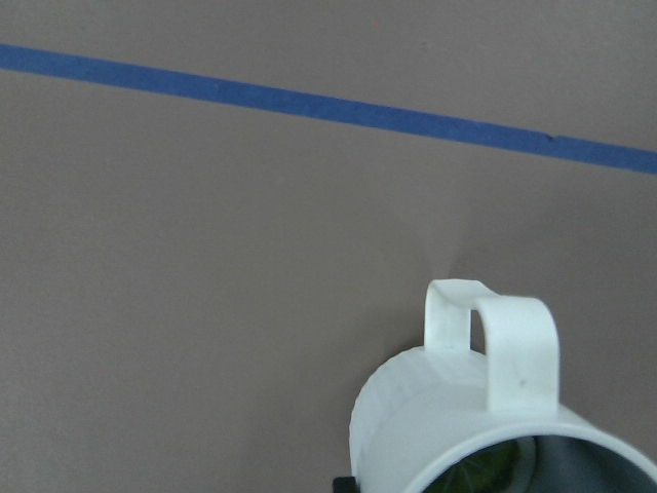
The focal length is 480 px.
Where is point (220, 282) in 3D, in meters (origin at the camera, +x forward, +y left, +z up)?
(0.203, 0.046, -0.014)

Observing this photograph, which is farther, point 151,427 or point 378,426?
point 151,427

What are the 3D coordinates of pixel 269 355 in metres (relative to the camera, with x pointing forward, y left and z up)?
(0.206, 0.026, -0.046)

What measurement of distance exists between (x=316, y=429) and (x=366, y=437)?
0.047 meters

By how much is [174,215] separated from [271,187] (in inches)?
1.67

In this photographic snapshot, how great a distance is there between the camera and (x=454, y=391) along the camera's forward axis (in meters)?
0.151

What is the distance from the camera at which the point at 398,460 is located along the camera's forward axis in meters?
0.134

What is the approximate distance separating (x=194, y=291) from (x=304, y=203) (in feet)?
0.196

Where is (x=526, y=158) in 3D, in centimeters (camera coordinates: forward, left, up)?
(20.7, -8.6, 3.9)

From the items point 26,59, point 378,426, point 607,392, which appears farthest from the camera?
point 607,392

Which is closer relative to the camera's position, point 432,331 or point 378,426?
point 378,426

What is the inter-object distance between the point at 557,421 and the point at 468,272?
84mm

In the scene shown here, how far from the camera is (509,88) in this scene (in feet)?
0.674

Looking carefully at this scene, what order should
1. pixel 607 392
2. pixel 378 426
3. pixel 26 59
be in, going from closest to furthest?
pixel 378 426 → pixel 26 59 → pixel 607 392

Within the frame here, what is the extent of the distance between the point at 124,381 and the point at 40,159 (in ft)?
0.325

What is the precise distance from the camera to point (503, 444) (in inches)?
6.74

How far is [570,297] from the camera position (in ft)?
0.695

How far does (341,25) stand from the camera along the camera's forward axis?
20.0cm

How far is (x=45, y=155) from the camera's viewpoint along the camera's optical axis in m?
0.197

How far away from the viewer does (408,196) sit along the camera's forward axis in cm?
20.6

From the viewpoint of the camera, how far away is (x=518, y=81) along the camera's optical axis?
205mm

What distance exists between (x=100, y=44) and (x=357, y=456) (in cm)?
19.1
